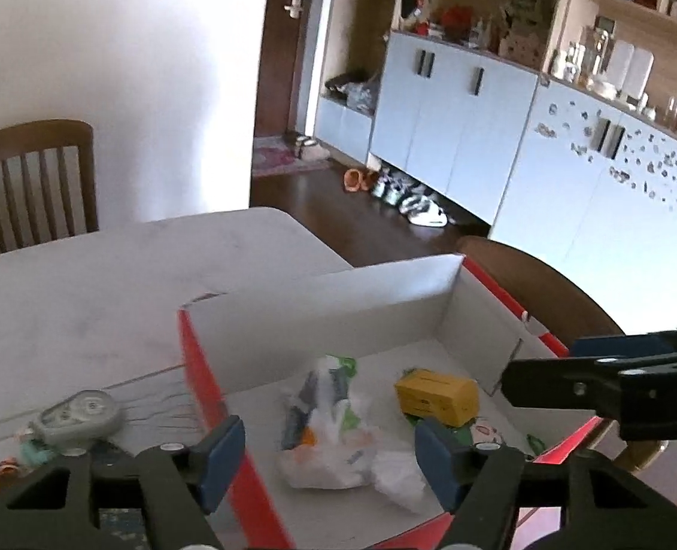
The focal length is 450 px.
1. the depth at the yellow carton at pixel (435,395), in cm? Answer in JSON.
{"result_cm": 33.5}
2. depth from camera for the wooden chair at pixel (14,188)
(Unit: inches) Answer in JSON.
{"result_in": 34.8}
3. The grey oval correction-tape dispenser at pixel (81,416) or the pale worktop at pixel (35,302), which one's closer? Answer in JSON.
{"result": "grey oval correction-tape dispenser"}
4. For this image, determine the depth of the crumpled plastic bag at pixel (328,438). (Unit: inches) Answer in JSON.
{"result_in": 11.6}
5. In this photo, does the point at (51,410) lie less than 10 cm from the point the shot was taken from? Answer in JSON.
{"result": false}
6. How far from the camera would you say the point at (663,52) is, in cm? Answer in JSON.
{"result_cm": 129.9}
